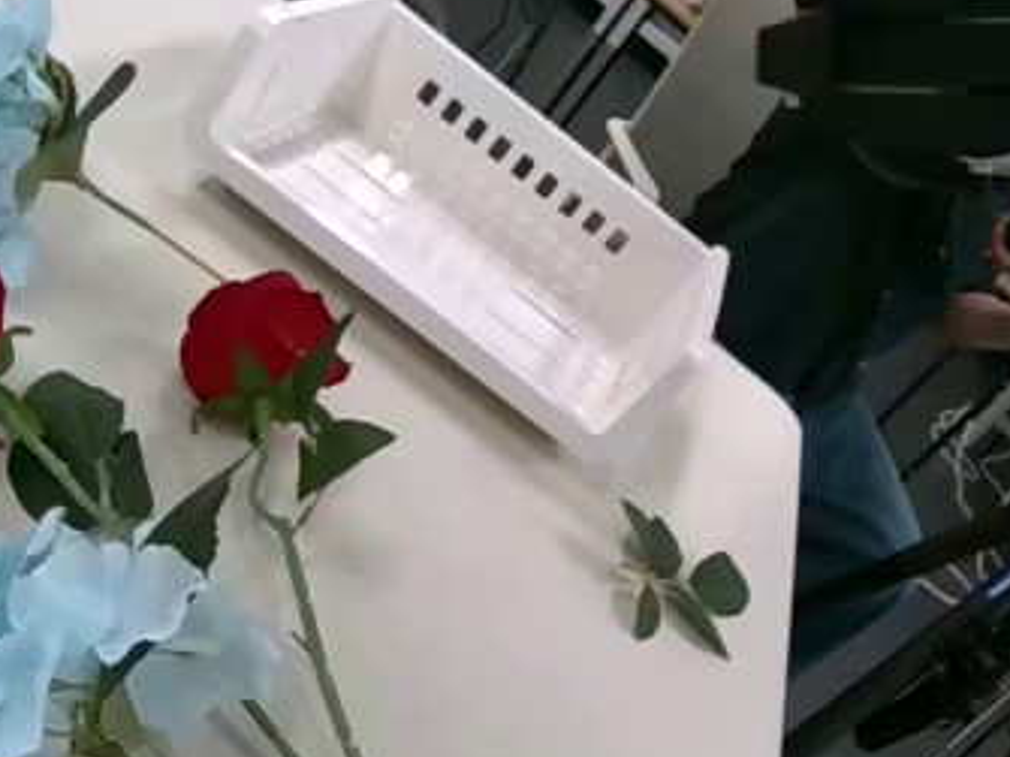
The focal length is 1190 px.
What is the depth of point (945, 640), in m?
1.31
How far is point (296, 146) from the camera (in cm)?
90.8
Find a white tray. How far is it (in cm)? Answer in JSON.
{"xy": [369, 137], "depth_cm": 99.4}
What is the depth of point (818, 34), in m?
0.44
